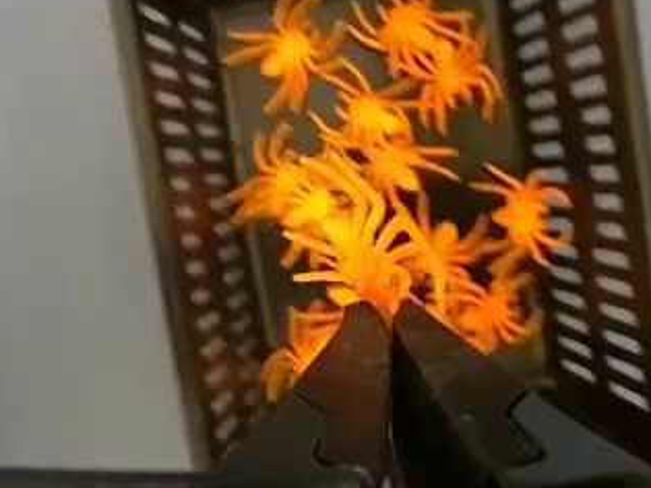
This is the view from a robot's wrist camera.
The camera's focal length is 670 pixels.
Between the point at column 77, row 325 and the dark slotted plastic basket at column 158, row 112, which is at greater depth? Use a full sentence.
Between the point at column 77, row 325 and the dark slotted plastic basket at column 158, row 112, the greater distance from the camera belongs to the point at column 77, row 325.
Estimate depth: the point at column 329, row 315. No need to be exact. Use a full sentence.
The point at column 329, row 315 sits 19 cm from the camera.
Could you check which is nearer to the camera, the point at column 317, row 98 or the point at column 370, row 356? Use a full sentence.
For the point at column 317, row 98 versus the point at column 370, row 356, closer to the camera is the point at column 370, row 356.
